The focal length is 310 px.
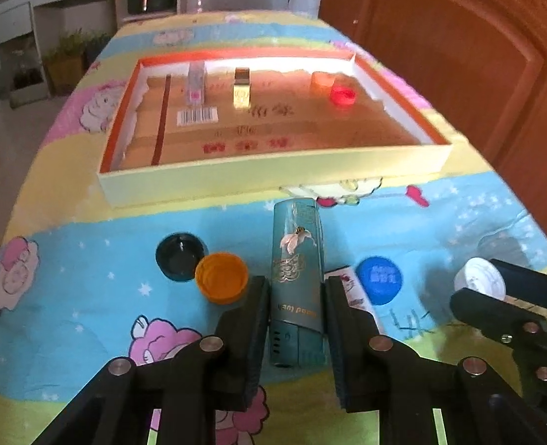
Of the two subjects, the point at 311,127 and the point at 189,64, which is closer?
the point at 311,127

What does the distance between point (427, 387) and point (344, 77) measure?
0.404 meters

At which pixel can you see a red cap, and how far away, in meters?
[343, 95], 0.320 meters

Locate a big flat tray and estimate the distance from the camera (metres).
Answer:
(275, 179), 0.226 metres

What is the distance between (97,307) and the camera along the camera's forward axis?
0.160m

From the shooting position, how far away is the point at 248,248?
0.199m

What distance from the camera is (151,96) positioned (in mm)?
314

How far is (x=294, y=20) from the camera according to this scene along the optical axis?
1.960ft

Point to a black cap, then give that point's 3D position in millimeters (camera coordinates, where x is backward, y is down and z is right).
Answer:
(179, 256), at (-179, 21, -57)

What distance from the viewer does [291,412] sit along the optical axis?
137 millimetres

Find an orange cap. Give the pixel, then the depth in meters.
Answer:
(221, 278), 0.173 meters

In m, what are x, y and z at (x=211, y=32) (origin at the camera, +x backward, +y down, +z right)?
(-0.494, -0.357, -0.126)

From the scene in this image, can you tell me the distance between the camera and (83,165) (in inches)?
9.33

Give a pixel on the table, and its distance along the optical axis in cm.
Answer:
(478, 214), 23.7 cm

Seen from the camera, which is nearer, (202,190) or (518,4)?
(202,190)

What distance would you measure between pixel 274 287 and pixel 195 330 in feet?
0.220

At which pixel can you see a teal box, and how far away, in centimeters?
[297,278], 12.2 centimeters

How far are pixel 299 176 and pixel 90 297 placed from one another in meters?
0.172

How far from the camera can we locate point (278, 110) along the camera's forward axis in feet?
1.000

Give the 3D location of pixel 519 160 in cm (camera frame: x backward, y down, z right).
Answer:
(-44.5, -11.6, 47.9)

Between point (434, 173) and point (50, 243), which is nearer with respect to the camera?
point (50, 243)

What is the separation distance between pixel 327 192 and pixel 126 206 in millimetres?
155

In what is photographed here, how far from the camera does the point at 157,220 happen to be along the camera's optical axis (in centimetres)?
20.6
